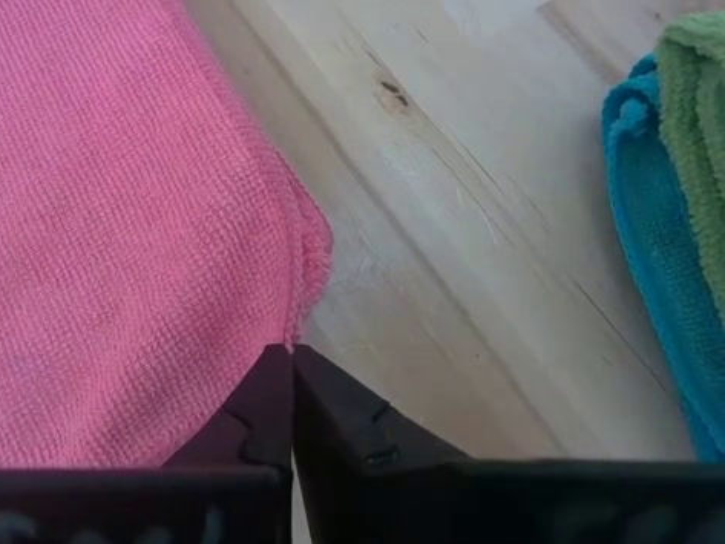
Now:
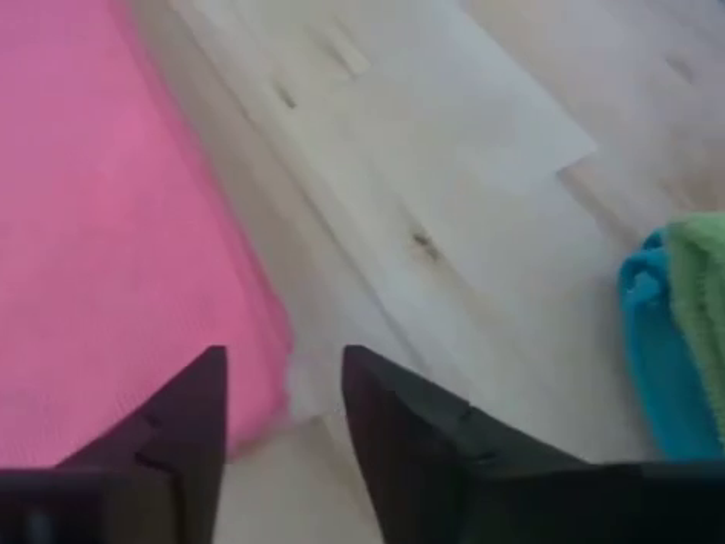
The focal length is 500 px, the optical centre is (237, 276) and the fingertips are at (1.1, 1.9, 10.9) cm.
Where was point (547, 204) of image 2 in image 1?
[527, 41]
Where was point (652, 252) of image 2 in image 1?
[639, 78]
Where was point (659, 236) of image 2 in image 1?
[648, 60]
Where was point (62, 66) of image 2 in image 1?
out of view
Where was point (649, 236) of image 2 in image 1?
[635, 65]
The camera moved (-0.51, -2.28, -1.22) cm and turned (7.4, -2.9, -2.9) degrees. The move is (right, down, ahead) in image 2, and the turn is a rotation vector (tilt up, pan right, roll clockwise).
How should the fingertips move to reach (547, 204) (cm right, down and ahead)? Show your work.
Match in image 1: (527, 41)
Lens distortion: small
Without the rotation = (527, 41) rotated by (-7.4, 2.9, 2.9) degrees = (556, 125)
Shift in y = 125 - 204 = -79 px
Pixels from centre = 125 - 276 = -151 px
Depth = (focal length · move down - pixels from centre · move ahead) / shift = (500 · (-2.28) - (-151) · (-1.22)) / (-79) = (-1140 - 184.22) / (-79) = -1324.22 / (-79) = 16.8 cm
Right of the camera = (x - centre x) · depth / focal length = (547 - 237) · 16.8 / 500 = 10.4 cm
Down from the camera = (y - centre y) · depth / focal length = (204 - 276) · 16.8 / 500 = -2.4 cm
From the fingertips = (right, down, depth) - fingertips = (10.4, -2.4, 16.8) - (1.1, 1.9, 10.9) = (9.3, -4.3, 5.9) cm
Is that point where the fingertips would close? no
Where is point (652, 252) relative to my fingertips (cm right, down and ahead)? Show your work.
Match in image 1: (639, 78)
Lens distortion: small
Without the rotation = (639, 78) rotated by (-7.4, 2.9, 2.9) degrees = (673, 164)
Shift in y = 164 - 252 = -88 px
Pixels from centre = 164 - 276 = -112 px
Depth = (focal length · move down - pixels from centre · move ahead) / shift = (500 · (-2.28) - (-112) · (-1.22)) / (-88) = (-1140 - 136.64) / (-88) = -1276.64 / (-88) = 14.5 cm
Right of the camera ≈ 12.2 cm
Down from the camera ≈ -0.7 cm
From the fingertips = (right, down, depth) - fingertips = (12.2, -0.7, 14.5) - (1.1, 1.9, 10.9) = (11.1, -2.6, 3.6) cm
Is that point where the fingertips would close? no
